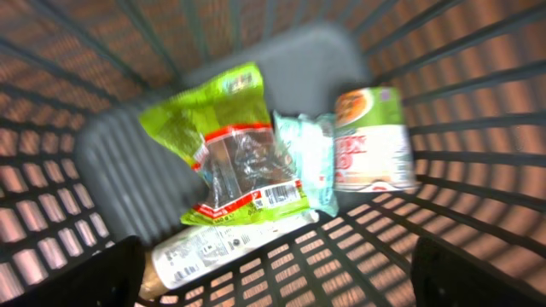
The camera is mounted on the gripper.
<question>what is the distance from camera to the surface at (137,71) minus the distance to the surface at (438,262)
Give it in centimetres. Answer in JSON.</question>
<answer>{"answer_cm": 17.6}</answer>
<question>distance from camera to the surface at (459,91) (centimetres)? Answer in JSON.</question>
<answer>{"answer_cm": 23.9}</answer>
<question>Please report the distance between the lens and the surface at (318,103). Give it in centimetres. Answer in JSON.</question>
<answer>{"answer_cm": 34.4}</answer>
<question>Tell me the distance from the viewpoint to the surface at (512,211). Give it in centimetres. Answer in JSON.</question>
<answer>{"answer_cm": 20.9}</answer>
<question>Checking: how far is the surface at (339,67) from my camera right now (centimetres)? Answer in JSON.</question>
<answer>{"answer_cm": 34.5}</answer>
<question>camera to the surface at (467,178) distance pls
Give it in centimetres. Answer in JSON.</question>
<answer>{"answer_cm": 25.4}</answer>
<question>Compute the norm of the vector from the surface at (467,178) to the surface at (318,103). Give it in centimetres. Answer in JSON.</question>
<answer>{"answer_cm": 17.6}</answer>
